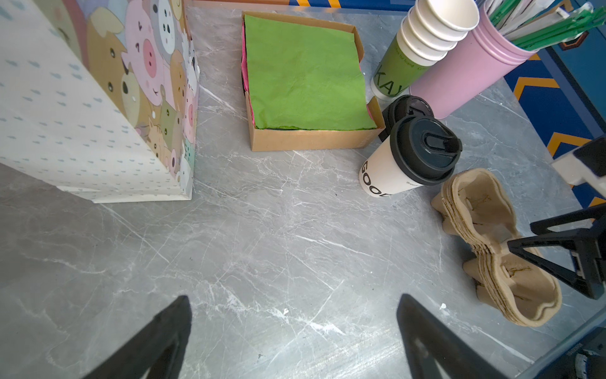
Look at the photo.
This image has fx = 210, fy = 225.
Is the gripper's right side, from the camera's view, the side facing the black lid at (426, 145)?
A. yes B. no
A
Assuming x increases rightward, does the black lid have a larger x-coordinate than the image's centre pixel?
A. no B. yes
B
